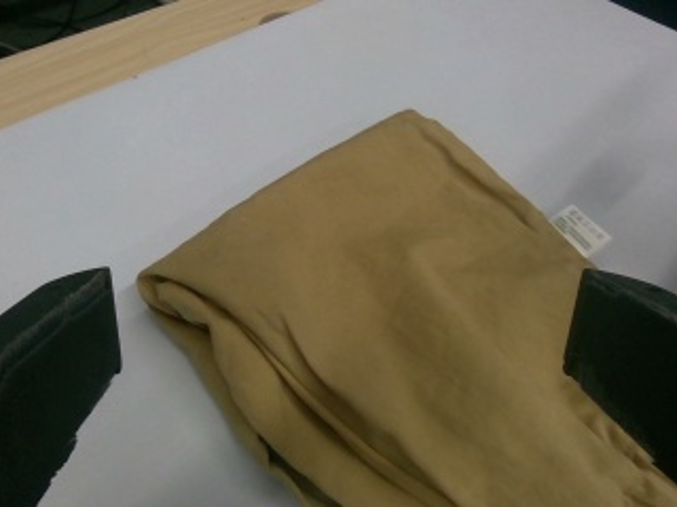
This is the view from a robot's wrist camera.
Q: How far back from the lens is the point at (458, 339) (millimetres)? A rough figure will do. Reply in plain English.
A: It's 177 millimetres away.
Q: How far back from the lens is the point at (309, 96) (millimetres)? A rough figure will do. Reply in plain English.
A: It's 292 millimetres away.
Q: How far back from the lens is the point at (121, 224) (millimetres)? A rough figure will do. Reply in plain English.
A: It's 214 millimetres away.
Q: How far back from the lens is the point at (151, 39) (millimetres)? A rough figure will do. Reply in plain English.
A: It's 337 millimetres away.
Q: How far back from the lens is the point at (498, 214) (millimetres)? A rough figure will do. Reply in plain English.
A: It's 234 millimetres away.
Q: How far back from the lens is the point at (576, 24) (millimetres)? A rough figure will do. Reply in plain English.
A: It's 393 millimetres away.
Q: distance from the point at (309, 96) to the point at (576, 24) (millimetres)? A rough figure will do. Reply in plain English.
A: About 253 millimetres apart.
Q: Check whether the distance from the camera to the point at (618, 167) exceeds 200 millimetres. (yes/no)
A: yes
